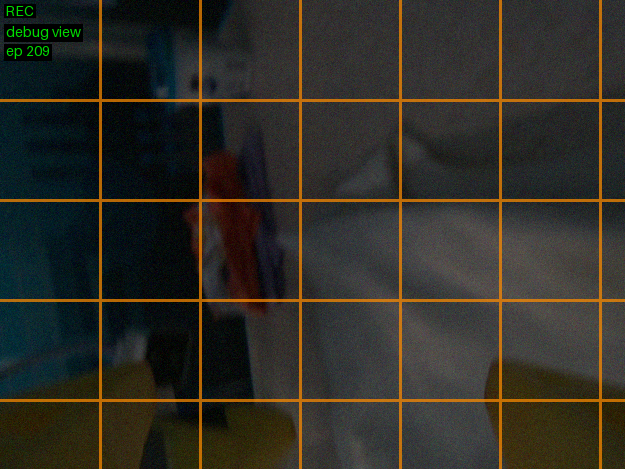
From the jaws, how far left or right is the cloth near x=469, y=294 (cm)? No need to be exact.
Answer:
6 cm right.
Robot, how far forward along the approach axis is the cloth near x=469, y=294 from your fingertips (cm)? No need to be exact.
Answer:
6 cm.
